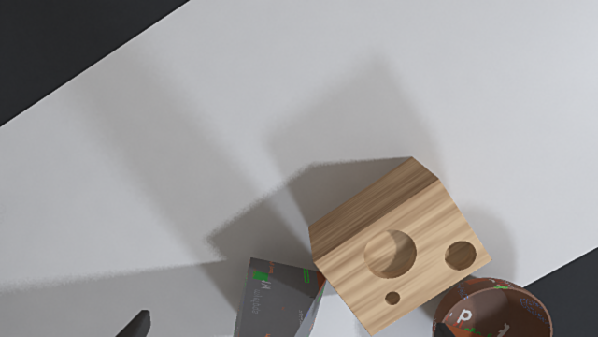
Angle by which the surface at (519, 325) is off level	59°
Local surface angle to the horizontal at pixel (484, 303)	0°
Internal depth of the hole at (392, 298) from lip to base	0.8 cm
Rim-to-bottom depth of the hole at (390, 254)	0.9 cm
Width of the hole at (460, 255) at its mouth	2.1 cm
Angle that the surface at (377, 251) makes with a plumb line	90°
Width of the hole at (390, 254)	3.5 cm
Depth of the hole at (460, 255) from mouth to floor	1.2 cm
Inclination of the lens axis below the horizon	75°
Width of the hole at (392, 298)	1.0 cm
